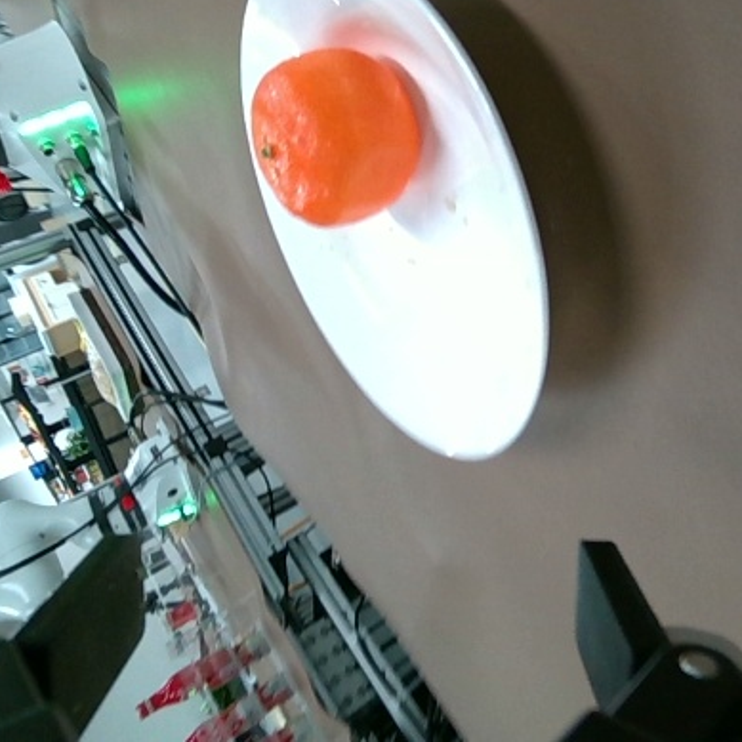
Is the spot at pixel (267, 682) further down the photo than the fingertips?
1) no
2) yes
2) yes
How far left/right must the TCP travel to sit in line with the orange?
left by 0.7 inches
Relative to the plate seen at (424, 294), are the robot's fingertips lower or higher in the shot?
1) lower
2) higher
1) lower
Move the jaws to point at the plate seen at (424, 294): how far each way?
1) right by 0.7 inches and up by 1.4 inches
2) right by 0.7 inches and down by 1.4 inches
1) right by 0.7 inches and up by 1.4 inches
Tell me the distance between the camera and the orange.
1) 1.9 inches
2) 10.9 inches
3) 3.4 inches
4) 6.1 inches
2) 10.9 inches
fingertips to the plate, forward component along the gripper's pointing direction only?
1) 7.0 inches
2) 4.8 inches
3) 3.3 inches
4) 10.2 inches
1) 7.0 inches
